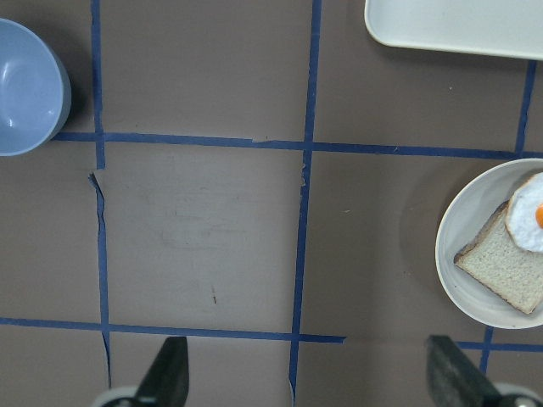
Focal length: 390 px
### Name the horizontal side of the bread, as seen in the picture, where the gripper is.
Left

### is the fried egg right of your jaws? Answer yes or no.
Yes

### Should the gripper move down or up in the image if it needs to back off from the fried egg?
Down

